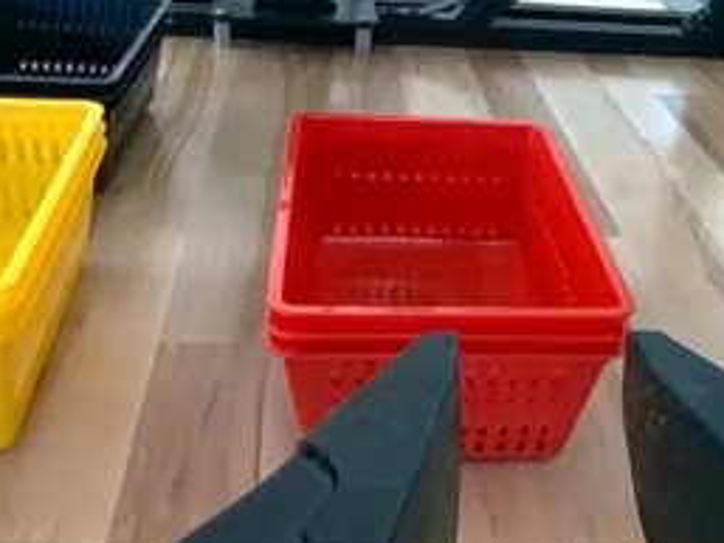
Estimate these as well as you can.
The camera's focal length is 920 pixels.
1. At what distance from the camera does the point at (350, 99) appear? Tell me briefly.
The camera is 63.8 centimeters from the point at (350, 99).
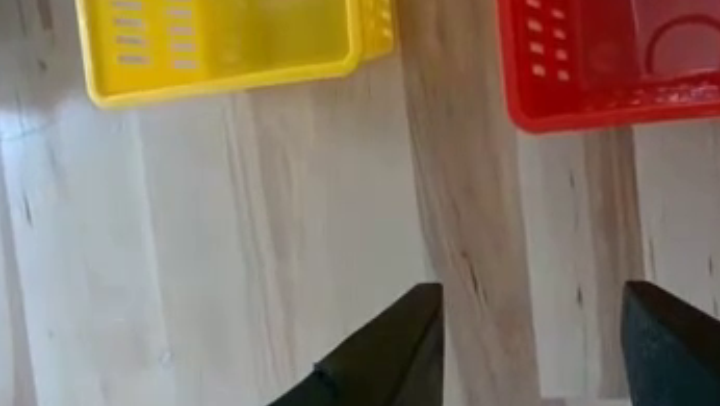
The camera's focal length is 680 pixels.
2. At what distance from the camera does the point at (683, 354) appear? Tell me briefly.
The camera is 7.5 centimeters from the point at (683, 354).
